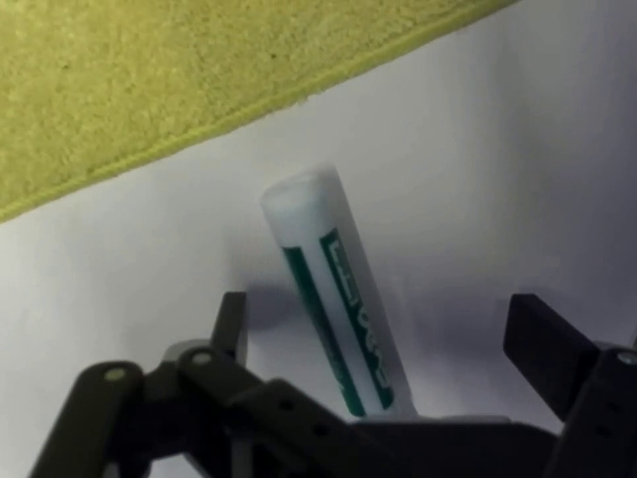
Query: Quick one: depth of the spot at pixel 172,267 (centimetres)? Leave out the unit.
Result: 16.9
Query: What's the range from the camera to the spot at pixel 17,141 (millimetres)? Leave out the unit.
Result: 146
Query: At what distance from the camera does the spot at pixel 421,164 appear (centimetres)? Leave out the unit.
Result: 16.1
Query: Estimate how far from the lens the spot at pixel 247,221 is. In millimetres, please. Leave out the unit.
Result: 165
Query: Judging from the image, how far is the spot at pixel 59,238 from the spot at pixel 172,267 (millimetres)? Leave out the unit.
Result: 39
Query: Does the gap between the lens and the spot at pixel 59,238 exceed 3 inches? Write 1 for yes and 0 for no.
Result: 1
